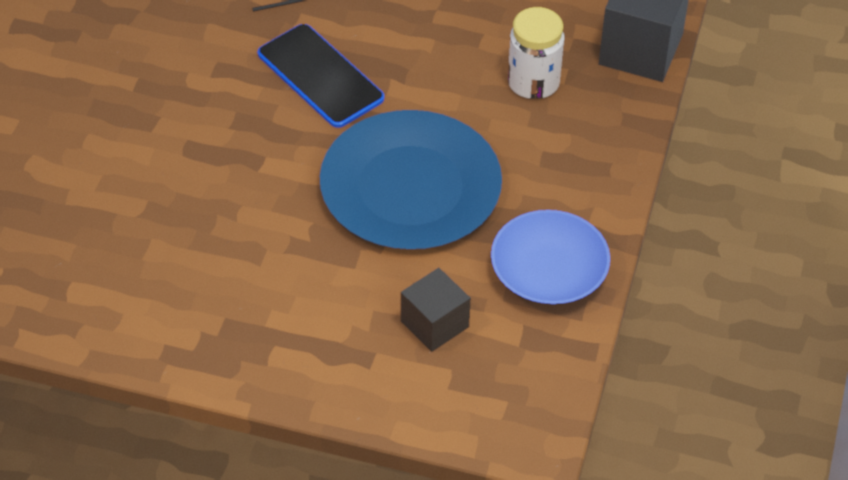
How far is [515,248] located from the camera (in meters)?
2.241

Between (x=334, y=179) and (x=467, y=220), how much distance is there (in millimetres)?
156

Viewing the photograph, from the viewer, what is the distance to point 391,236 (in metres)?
2.244

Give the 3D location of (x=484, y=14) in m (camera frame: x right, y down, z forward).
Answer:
(0.072, -0.268, 2.473)

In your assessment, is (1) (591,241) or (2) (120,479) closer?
(1) (591,241)

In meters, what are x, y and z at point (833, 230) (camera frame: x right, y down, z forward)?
(0.652, -0.015, 3.319)

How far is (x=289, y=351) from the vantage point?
2.163 metres

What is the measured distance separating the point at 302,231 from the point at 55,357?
301mm

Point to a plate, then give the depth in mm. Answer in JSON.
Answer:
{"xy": [410, 179], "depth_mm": 2306}

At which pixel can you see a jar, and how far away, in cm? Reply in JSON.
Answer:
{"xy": [535, 53], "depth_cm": 232.6}

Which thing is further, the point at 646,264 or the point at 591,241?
the point at 646,264

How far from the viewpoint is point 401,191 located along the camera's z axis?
2.295m

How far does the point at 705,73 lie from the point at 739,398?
664 mm

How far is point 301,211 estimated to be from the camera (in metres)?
2.280

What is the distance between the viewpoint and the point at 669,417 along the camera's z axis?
3.091 metres

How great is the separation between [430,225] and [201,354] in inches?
11.49

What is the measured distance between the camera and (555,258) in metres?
2.240

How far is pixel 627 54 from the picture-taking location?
2394mm

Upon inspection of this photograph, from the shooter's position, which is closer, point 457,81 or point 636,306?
point 457,81
